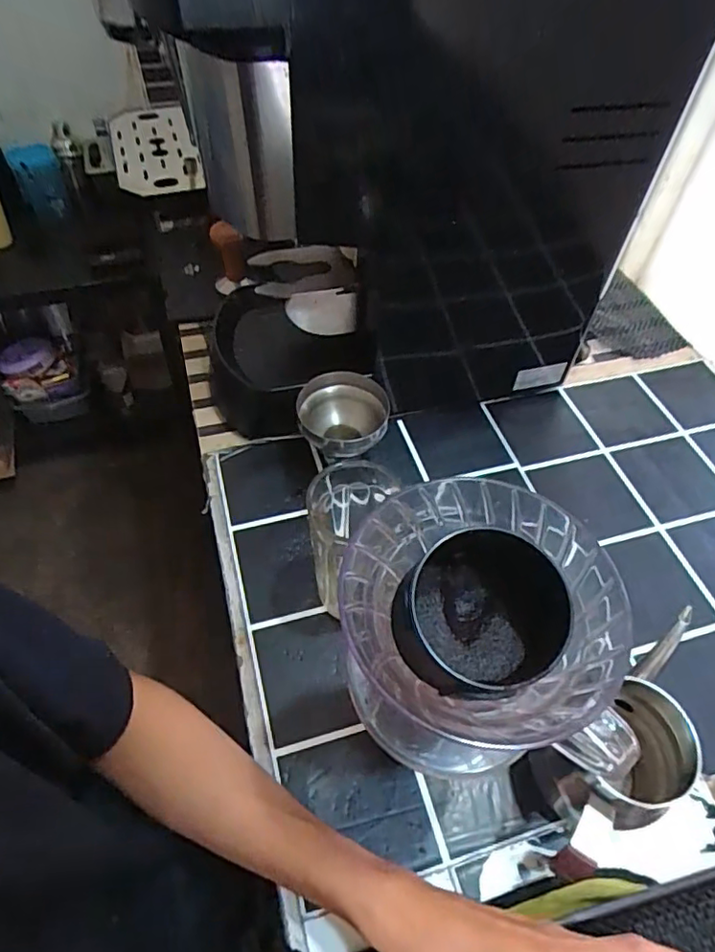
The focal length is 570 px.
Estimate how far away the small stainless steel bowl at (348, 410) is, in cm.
55.4
